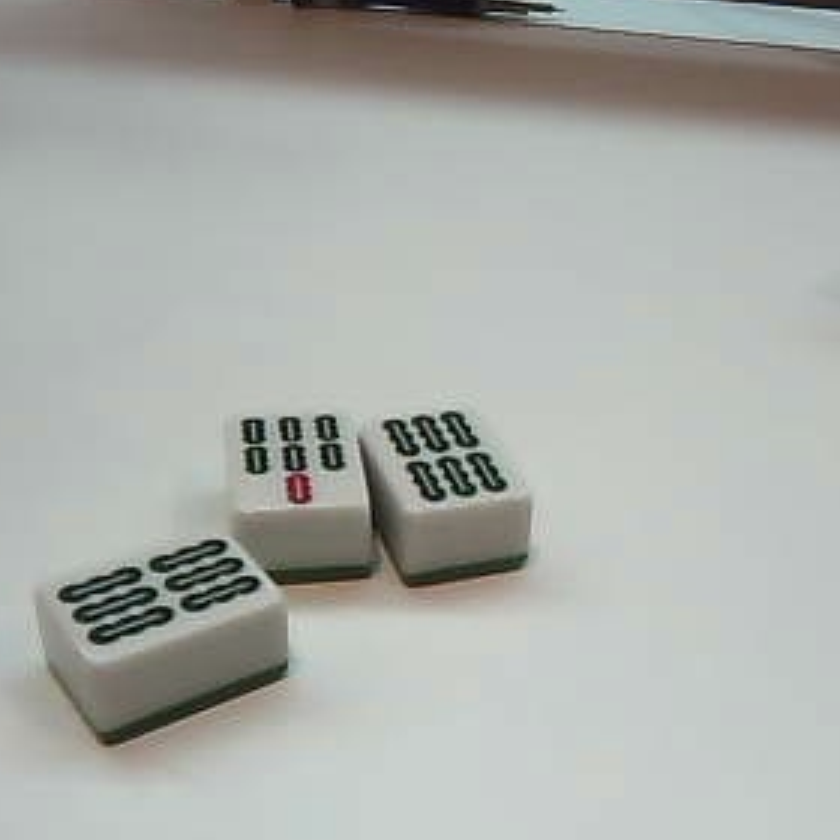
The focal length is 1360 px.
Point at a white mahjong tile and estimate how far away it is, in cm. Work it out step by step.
Location: (157, 634)
Edges: (54, 672), (273, 588)
Span in the image = sqrt((273 - 54)^2 + (672 - 588)^2) = 235 px
Actual span: about 4.8 cm
Depth = focal length * actual span / span in the image = 1360 * 4.8 / 235 = 27.8 cm
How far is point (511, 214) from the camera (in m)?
0.513
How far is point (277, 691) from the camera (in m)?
0.300
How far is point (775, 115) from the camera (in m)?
0.612
